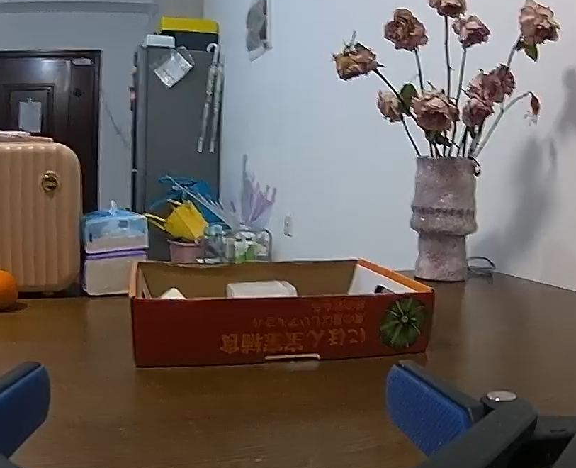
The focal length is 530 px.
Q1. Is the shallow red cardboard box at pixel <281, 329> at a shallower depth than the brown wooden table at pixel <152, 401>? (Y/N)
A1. N

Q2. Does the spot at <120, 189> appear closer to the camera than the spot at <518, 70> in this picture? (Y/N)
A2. N

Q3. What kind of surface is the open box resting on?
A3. It is resting on a dark brown wooden tabletop.

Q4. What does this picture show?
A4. An open, shallow box with a few items inside sits between the gripper's blue-padded fingers, with a suitcase, a vase of dried-looking roses and various household things behind it.

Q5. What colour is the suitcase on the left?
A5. Beige or light tan

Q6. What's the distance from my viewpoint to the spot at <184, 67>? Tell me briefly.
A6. Roughly 330.0 cm from the viewpoint.

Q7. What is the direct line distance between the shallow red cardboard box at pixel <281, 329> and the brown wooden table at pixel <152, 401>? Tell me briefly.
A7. Straight line: 15.7 cm.

